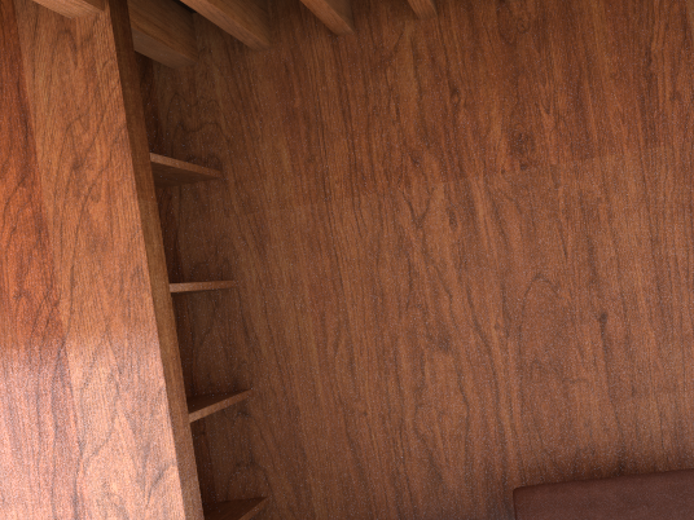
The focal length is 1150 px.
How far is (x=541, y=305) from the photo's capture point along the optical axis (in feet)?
12.3

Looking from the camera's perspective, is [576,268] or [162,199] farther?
[162,199]

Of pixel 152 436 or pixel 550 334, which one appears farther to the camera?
pixel 550 334

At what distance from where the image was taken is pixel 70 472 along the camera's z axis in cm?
317

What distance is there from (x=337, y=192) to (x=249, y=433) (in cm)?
89

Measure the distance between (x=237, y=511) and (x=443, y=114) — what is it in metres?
1.47

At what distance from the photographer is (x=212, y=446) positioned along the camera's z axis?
3966 mm

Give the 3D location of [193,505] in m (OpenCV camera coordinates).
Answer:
(-0.43, 0.69, 3.18)

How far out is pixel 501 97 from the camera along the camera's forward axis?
3.78m

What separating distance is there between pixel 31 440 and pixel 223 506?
2.86 feet

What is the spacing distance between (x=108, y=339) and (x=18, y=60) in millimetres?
814

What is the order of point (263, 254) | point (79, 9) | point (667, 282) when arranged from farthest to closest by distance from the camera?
point (263, 254) > point (667, 282) > point (79, 9)

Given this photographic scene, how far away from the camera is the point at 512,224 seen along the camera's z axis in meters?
3.78

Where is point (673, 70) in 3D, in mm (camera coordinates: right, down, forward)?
(1028, -594, 3687)

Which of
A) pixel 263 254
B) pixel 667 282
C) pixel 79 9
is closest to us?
pixel 79 9

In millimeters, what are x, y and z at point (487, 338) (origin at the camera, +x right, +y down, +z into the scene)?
(463, 259, 3791)

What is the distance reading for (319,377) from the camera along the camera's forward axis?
3.90 m

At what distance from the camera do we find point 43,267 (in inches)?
125

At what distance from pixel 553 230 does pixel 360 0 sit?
39.2 inches

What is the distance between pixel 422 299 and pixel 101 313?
1152 millimetres

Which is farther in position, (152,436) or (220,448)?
(220,448)

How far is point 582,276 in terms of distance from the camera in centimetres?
374

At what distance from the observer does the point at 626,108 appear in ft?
12.2
